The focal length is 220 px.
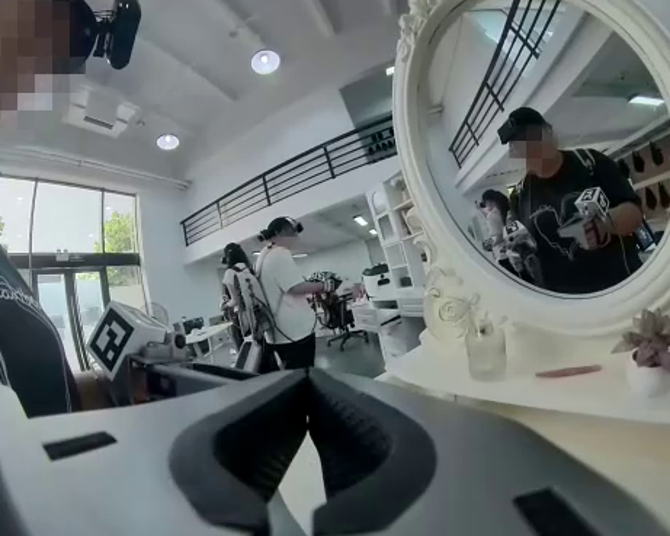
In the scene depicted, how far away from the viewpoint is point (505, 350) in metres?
0.312

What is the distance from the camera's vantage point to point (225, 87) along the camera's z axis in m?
3.514

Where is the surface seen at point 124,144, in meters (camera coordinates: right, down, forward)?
(-5.002, -3.019, 3.456)

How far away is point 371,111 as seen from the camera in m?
3.763

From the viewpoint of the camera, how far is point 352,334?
3.509m

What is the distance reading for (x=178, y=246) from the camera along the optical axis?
4.963 meters

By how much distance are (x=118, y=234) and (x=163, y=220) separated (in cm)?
122.8

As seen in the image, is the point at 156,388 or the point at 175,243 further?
the point at 175,243

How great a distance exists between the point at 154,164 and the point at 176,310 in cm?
387.3

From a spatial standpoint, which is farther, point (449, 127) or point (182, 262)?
point (182, 262)

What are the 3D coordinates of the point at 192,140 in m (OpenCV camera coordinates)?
(-3.549, -3.281, 4.403)

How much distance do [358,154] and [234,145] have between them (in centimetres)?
305.2

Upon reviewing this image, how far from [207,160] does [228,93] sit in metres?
1.863

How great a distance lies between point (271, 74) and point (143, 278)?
5.454 m

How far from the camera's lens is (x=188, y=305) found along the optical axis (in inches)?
191.79

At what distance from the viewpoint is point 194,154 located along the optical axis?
469.9 cm

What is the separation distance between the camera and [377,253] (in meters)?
5.552

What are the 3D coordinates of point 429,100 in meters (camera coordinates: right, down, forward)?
(0.224, -0.377, 0.415)

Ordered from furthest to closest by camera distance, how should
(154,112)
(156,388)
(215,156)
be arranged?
(215,156) → (154,112) → (156,388)

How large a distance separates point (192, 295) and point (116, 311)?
6032mm

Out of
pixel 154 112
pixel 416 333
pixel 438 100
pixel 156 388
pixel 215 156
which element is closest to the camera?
pixel 156 388

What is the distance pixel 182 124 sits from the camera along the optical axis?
387.5cm

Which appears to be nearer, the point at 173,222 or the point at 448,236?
the point at 448,236
